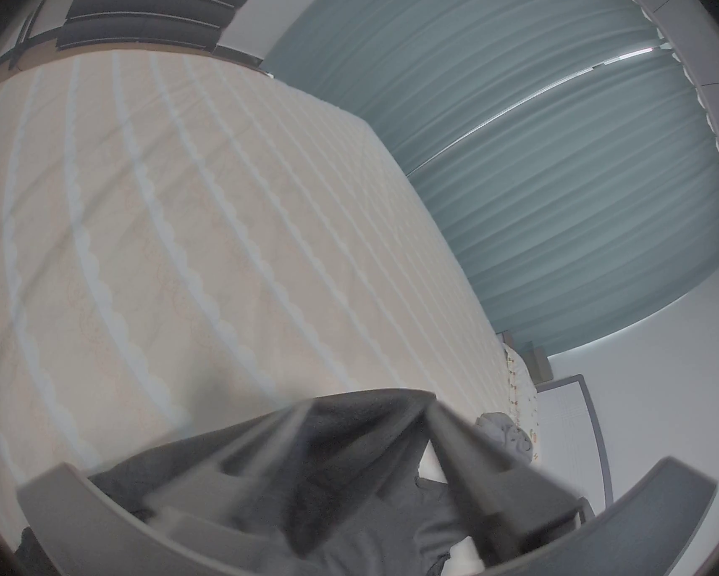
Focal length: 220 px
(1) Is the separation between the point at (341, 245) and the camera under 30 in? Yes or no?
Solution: Yes.
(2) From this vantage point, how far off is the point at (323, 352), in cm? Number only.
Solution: 24.5
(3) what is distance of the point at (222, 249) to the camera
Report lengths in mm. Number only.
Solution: 202
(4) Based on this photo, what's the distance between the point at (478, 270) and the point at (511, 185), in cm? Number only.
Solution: 57.9
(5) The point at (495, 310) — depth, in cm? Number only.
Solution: 139.1
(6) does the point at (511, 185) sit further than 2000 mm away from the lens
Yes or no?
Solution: No.
